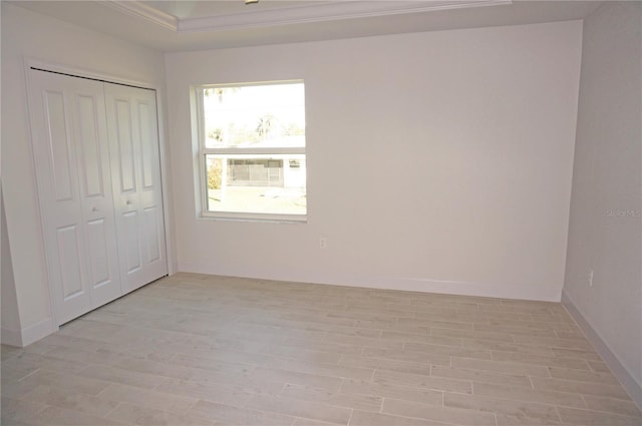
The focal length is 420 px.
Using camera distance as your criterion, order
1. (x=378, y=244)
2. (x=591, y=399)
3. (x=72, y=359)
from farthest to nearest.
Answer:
(x=378, y=244), (x=72, y=359), (x=591, y=399)

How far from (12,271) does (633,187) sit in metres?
4.08

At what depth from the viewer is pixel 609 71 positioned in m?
2.88

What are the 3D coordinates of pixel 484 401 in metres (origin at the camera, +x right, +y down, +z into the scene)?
(0.92, 1.06, 2.36)

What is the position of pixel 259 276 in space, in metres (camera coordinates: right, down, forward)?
(-0.67, 0.69, 4.57)

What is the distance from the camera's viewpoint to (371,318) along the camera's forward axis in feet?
11.5

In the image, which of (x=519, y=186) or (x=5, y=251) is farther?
(x=519, y=186)

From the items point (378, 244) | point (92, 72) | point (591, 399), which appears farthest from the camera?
point (378, 244)

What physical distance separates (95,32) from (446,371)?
3.81 m

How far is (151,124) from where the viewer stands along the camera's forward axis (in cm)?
429

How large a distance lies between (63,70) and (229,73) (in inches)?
60.3

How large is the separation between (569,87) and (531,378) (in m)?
2.39

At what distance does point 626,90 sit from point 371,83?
6.57 ft

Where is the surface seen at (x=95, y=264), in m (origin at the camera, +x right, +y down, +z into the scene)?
(-1.97, 0.45, 3.66)

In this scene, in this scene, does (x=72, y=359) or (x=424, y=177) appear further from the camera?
(x=424, y=177)

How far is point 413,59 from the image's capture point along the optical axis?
3.81m

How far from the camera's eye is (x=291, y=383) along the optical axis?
257cm

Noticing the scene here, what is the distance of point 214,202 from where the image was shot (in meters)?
4.78

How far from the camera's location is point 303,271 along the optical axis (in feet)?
14.5

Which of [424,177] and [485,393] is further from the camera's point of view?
[424,177]

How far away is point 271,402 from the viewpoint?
239 cm

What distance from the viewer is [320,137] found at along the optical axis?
416 centimetres

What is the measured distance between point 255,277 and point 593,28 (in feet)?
12.3
